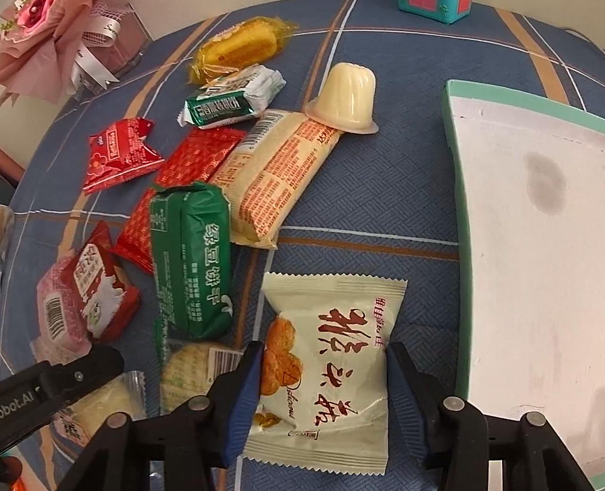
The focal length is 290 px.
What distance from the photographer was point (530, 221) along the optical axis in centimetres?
12.7

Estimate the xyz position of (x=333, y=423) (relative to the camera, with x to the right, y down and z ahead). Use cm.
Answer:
(1.1, 6.8, 9.6)

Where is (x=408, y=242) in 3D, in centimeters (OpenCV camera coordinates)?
(5.5, -0.2, 14.4)

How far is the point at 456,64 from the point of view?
0.184 m

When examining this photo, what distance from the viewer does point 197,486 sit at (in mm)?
43

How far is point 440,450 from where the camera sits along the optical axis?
54mm

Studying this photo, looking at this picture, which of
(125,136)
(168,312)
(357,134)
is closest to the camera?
(168,312)

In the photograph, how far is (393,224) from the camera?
0.149 meters

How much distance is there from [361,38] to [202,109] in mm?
162

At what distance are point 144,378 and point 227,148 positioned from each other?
16.4cm

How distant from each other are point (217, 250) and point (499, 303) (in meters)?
0.140

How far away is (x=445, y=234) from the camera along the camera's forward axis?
0.140 meters

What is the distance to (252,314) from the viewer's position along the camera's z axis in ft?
0.492

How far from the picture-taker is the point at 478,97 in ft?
0.476

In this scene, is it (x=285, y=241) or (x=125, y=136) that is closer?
(x=285, y=241)

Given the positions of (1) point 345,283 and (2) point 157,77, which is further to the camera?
(2) point 157,77

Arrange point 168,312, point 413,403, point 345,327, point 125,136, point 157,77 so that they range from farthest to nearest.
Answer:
point 157,77 > point 125,136 > point 168,312 > point 345,327 > point 413,403

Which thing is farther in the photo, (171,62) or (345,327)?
(171,62)

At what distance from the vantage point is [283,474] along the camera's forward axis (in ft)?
0.370

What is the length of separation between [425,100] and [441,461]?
20.9 cm

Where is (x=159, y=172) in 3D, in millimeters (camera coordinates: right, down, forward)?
(-112, -59, 203)

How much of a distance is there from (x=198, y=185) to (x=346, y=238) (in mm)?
80

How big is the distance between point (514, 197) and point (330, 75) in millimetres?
130
